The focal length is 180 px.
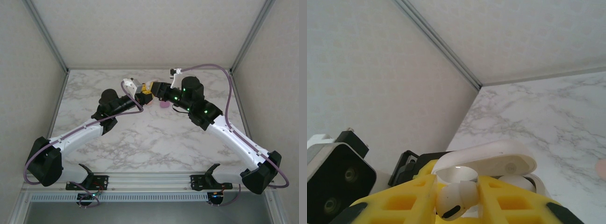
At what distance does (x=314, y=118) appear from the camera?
53.9cm

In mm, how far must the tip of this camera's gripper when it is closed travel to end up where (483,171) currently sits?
16

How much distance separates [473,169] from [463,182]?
0.013 m

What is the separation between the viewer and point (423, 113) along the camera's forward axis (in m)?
0.771

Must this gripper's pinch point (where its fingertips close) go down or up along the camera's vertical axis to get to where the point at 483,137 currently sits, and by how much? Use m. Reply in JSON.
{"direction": "down", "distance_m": 0.049}

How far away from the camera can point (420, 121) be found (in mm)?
762

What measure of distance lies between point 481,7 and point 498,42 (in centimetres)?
13.0

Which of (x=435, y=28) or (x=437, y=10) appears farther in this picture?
(x=435, y=28)

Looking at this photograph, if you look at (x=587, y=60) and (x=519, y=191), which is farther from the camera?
(x=587, y=60)

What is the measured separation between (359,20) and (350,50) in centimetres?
11.0

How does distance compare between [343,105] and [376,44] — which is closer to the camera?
[343,105]

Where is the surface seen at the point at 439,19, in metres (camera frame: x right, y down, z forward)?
(-0.064, -0.351, 0.684)

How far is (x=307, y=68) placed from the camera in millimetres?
527

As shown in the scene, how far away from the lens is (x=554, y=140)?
47.0cm

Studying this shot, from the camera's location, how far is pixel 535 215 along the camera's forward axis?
5.7cm

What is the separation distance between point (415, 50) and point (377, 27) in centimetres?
15.4

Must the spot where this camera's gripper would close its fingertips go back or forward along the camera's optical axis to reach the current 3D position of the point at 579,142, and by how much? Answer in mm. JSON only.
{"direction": "forward", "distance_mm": 332}

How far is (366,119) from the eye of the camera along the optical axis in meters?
0.629

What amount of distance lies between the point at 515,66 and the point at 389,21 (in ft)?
1.625

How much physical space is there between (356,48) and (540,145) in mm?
642

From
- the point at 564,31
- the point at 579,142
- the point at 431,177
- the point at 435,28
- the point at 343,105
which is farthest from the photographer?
the point at 435,28

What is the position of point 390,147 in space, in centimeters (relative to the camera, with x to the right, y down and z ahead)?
(-24.5, 12.8, 68.5)

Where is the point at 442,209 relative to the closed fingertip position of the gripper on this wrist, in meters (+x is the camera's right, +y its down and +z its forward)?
(-0.007, 0.008, -0.010)

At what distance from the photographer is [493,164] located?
0.096m

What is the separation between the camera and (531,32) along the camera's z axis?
53.9 cm

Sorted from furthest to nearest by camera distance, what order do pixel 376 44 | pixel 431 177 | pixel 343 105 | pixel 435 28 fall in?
pixel 435 28 → pixel 376 44 → pixel 343 105 → pixel 431 177

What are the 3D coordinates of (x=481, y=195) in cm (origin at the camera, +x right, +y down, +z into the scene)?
(1.0, 3.5, 7.7)
